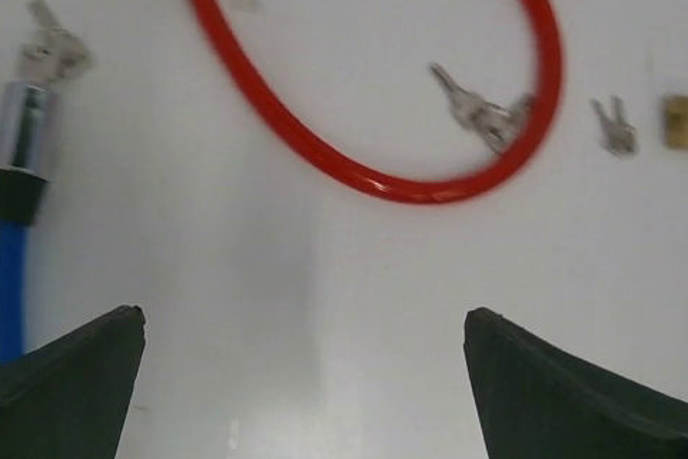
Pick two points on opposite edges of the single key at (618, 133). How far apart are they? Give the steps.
True size ≈ 3.0 cm
Edge pixels: (609, 104), (625, 154)
Size in the image = √((625 - 609)² + (154 - 104)²) = 52 px
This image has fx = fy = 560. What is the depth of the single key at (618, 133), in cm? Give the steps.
Distance from the camera = focal length · true size / size in the image = 560 · 3.0 / 52 = 32.3 cm
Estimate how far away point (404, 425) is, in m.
0.27
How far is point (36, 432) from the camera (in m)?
0.09
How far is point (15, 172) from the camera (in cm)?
23.5
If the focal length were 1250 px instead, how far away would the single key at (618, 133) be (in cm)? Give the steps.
Distance from the camera = focal length · true size / size in the image = 1250 · 3.0 / 52 = 72.1 cm
